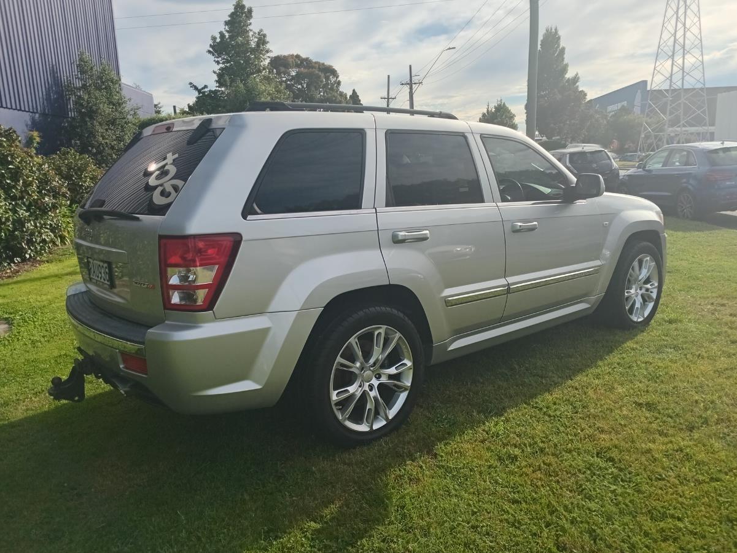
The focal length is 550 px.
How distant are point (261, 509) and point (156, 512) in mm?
493

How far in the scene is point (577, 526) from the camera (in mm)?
2392

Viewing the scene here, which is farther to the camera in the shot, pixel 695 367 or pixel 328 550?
pixel 695 367

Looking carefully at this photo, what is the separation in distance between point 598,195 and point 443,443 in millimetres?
2333

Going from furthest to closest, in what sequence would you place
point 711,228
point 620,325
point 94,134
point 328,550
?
1. point 94,134
2. point 711,228
3. point 620,325
4. point 328,550

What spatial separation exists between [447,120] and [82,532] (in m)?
3.10

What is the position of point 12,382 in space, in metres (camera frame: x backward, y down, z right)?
(-4.08, 0.79, -2.64)

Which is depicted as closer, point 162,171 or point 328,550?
point 328,550

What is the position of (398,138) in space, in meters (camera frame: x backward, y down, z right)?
(-3.29, -0.83, 0.18)

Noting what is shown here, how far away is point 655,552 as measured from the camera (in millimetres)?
2233

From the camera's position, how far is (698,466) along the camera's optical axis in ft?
9.09

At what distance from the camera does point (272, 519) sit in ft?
8.27

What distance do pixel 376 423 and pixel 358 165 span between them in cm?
147

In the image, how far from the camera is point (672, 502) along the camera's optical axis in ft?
8.24

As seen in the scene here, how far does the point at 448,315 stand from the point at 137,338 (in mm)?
1773

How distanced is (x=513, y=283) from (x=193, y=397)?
2214 mm

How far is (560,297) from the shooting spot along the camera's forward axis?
412 centimetres

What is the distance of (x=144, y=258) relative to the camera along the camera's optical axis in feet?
8.47

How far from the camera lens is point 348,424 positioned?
9.91 ft

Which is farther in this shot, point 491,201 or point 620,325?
point 620,325

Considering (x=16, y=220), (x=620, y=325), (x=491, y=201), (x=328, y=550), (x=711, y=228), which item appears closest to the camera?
(x=328, y=550)

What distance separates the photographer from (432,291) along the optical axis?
3.24 metres

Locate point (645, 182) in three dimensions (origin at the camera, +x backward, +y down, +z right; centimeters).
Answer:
(-1252, -215, 636)
